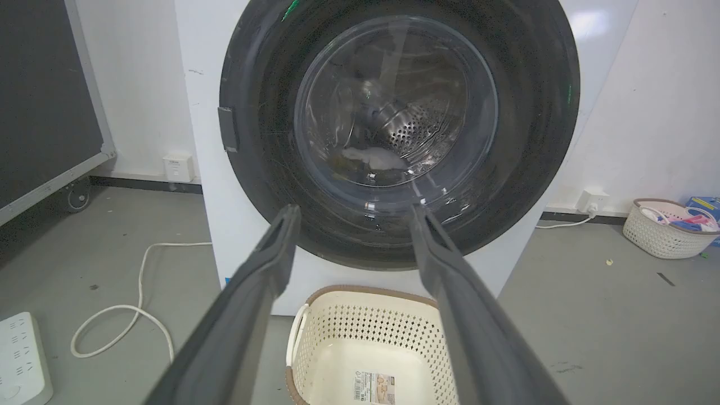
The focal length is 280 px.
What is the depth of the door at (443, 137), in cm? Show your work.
True span: about 48.9 cm
Edges: (221, 137), (572, 137)
Apparent span = 572 - 221 = 351 px
Distance = focal length * true span / apparent span = 280 * 48.9 / 351 = 39.0 cm
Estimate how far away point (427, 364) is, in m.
0.58
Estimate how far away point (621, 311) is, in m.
0.77
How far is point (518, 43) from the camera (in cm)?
33.7
